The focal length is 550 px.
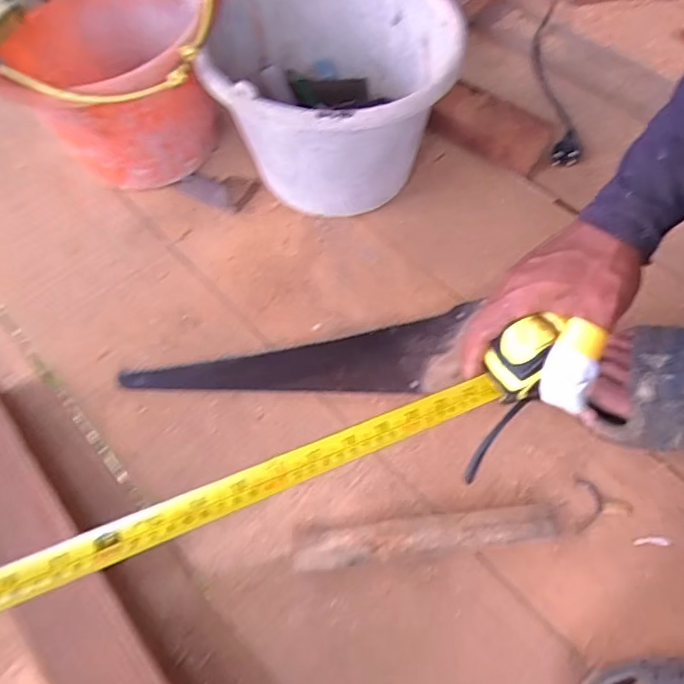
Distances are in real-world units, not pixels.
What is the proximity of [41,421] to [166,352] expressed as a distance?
0.132m

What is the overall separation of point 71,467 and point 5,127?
47.2 centimetres

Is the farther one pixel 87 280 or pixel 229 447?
pixel 87 280

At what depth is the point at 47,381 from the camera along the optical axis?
57.3 cm

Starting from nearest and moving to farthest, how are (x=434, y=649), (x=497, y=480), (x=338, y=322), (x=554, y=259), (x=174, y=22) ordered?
(x=554, y=259) → (x=434, y=649) → (x=497, y=480) → (x=338, y=322) → (x=174, y=22)

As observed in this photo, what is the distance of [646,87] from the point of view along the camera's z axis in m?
0.776

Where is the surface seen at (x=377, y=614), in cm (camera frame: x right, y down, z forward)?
(3.0, 22.7, 47.5)

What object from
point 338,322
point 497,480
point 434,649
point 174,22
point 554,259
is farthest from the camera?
point 174,22

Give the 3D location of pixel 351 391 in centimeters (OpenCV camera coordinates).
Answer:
(1.0, 4.9, 56.1)

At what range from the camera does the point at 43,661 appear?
41.5cm

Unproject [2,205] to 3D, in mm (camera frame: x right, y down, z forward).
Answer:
(-415, -168, 681)

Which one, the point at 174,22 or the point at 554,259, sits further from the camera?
the point at 174,22

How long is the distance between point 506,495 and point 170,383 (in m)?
0.348

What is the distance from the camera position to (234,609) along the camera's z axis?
48.2 cm

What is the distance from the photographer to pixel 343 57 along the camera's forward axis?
0.681m

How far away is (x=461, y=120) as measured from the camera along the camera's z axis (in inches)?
27.04

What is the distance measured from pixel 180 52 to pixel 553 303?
15.63 inches

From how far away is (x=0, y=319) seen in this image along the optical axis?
0.600 meters

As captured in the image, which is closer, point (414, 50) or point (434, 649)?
point (434, 649)

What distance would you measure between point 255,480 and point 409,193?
0.469 metres

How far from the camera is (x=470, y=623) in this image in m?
0.474

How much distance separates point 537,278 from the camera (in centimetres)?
37.4

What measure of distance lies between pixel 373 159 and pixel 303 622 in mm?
449
